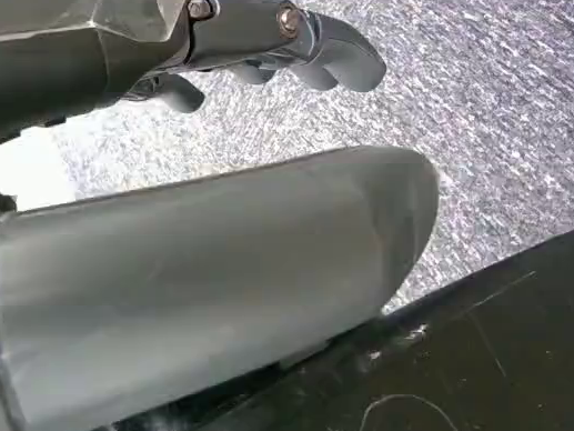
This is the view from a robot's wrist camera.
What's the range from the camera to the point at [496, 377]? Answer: Close to 4.1 in.
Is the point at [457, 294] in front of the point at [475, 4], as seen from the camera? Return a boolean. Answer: True
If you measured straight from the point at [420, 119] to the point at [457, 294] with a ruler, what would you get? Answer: Around 20.8 in.
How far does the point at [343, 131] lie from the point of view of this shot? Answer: 27.0 in, roughly.
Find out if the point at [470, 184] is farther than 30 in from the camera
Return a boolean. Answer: False
